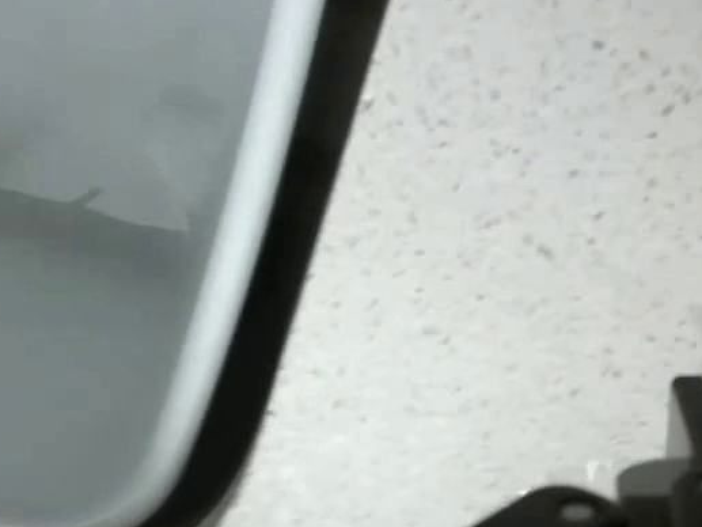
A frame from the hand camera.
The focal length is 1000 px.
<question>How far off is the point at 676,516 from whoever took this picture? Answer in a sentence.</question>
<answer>The image puts the point at 676,516 at a depth of 0.114 m.</answer>
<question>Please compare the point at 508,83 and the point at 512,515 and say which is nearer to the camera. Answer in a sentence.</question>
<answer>For the point at 508,83 versus the point at 512,515, closer to the camera is the point at 512,515.</answer>
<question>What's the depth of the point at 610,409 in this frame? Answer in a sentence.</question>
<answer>From where the picture was taken, the point at 610,409 is about 0.327 m away.</answer>
